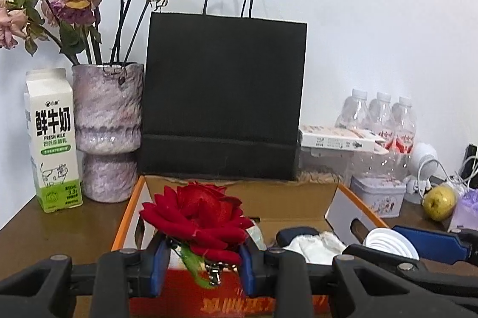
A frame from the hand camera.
If the camera fired its flash, would the mottled purple vase catch less of that light than the red fabric rose near <198, 214>?

yes

Were the photo printed and hung upside down on a wall, which of the red fabric rose near <198, 214> or the mottled purple vase would be seen nearer the floor?

the mottled purple vase

After swapping the positions of the red fabric rose near <198, 214> and the mottled purple vase in an editor, which side of the red fabric rose near <198, 214> is the mottled purple vase on, right or left?

right

Does the red fabric rose near <198, 214> sit sideways between the mottled purple vase and the image's right edge?

yes

If the camera were focused on the mottled purple vase, would switching to the red fabric rose near <198, 214> mean focusing farther away?

no

With y growing downward, would a filter keeping objects whose y is smaller than the y of the red fabric rose near <198, 214> keep the mottled purple vase?

yes

